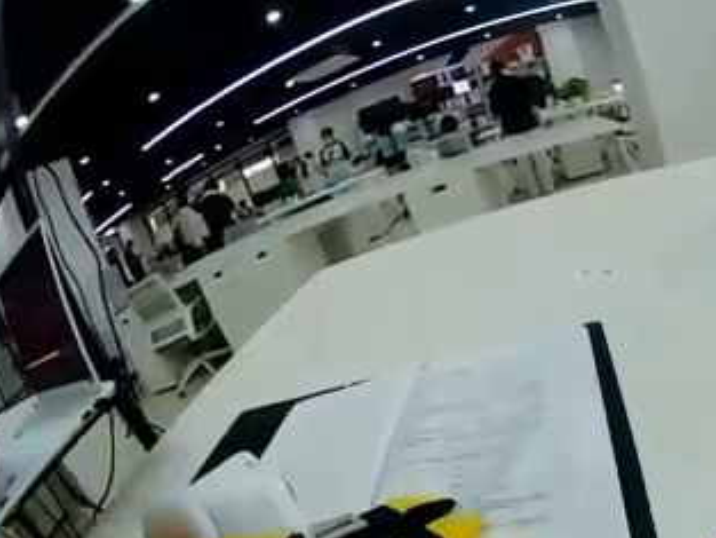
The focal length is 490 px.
From where the picture was taken, the surface at x=179, y=383 is about 3.37 m away.
From where the picture was taken, the surface at x=277, y=465 is about 0.47 m away.
From where the picture was taken, the surface at x=223, y=214 is about 5.14 m away.
From where the picture was taken, the surface at x=447, y=12 is about 5.53 m away.
From where the picture was taken, the surface at x=438, y=358 is about 0.54 m away.
From where the picture was taken, the surface at x=305, y=26 is about 4.90 m away.
The depth of the surface at x=623, y=186 is 0.94 m.
The direct distance between the surface at x=447, y=12 and the surface at x=179, y=383 works out to 5.15 m.
